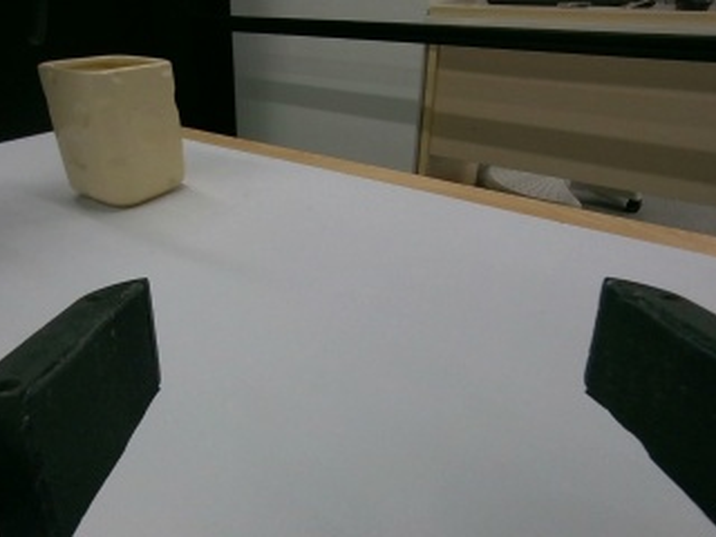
Prompt: To pick up the cup, how wide is it across?
Response: The real-world width of the cup is close to 98 mm.

Prompt: I want to know how far the cup is from the camera.
Response: The cup appears at a camera distance of 372 mm.

